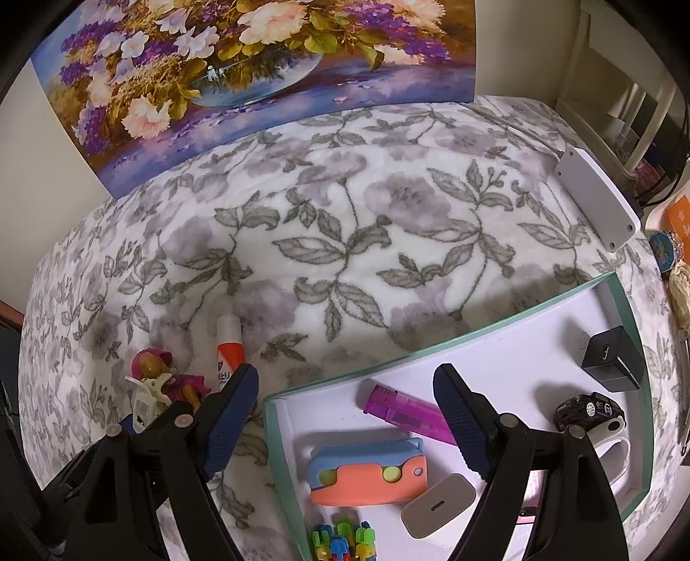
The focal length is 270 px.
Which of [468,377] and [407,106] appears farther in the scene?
[407,106]

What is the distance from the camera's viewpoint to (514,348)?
0.514 ft

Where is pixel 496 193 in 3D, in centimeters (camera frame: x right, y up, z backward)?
(14.2, 9.6, -20.5)

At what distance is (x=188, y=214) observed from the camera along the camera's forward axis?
0.25m

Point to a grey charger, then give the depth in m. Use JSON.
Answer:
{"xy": [437, 502], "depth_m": 0.104}

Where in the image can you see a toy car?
(588, 408)

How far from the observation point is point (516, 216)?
19.5cm

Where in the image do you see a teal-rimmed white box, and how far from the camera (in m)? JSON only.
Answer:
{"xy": [475, 334], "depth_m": 0.144}

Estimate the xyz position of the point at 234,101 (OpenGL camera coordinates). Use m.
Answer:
(-0.135, 0.241, -0.240)

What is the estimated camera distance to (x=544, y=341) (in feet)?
0.51

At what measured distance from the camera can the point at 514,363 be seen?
6.03 inches

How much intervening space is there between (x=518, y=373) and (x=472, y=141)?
242mm

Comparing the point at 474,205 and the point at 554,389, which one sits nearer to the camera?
the point at 554,389

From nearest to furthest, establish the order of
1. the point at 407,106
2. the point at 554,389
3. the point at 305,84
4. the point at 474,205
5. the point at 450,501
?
1. the point at 450,501
2. the point at 554,389
3. the point at 474,205
4. the point at 305,84
5. the point at 407,106

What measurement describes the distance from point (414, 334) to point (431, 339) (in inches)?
0.48

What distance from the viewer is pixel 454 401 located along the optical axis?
8.8cm

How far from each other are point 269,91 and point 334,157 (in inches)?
5.26

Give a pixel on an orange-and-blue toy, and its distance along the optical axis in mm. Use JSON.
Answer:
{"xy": [366, 474], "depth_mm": 126}

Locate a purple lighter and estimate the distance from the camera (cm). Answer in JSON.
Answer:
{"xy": [406, 409], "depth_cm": 14.6}

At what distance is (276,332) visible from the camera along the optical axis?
0.19 m

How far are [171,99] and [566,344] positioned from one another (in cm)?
48.8

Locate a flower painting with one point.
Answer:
[242, 55]

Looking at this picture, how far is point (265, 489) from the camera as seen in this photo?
147 mm
